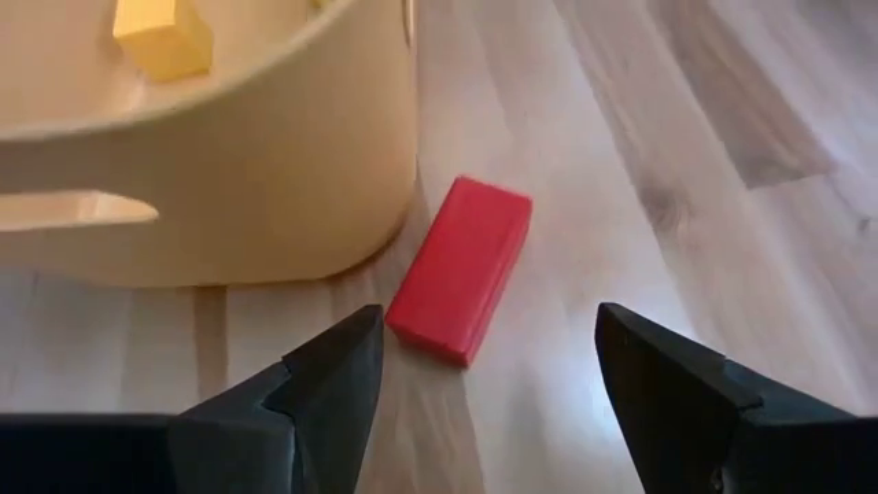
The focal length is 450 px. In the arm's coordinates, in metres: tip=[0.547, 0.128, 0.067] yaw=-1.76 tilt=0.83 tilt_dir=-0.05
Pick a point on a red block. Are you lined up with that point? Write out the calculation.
Red block: at (446, 299)
Spot straight below the gripper: (497, 374)
Gap right in the image ≈ -0.015 m
Gap up in the image ≈ 0.019 m
Image right, in the arm's axes = (cos(yaw), sin(yaw)) = (cos(-1.76), sin(-1.76)) = (-0.188, -0.982)
Image up, in the arm's axes = (-sin(yaw), cos(yaw)) = (0.982, -0.188)
Move = gap right · image right + gap up · image up = -0.015 · (-0.188, -0.982) + 0.019 · (0.982, -0.188) = (0.021, 0.011) m
New position = tip + move = (0.547, 0.128) + (0.021, 0.011) = (0.568, 0.139) m
Length of the move = √(0.021² + 0.011²) = 0.024 m
Lined up (within 0.02 m)? 0.024 ≥ 0.02, so no
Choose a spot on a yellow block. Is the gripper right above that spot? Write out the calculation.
Yellow block: at (162, 34)
Spot straight below the gripper: (497, 374)
Gap right in the image ≈ -0.151 m
Gap up in the image ≈ 0.154 m
Image right, in the arm's axes = (cos(yaw), sin(yaw)) = (cos(-1.76), sin(-1.76)) = (-0.188, -0.982)
Image up, in the arm's axes = (-sin(yaw), cos(yaw)) = (0.982, -0.188)
Move = gap right · image right + gap up · image up = -0.151 · (-0.188, -0.982) + 0.154 · (0.982, -0.188) = (0.180, 0.119) m
New position = tip + move = (0.547, 0.128) + (0.180, 0.119) = (0.727, 0.247) m
Length of the move = √(0.180² + 0.119²) = 0.216 m
Lined up (within 0.02 m)? 0.216 ≥ 0.02, so no
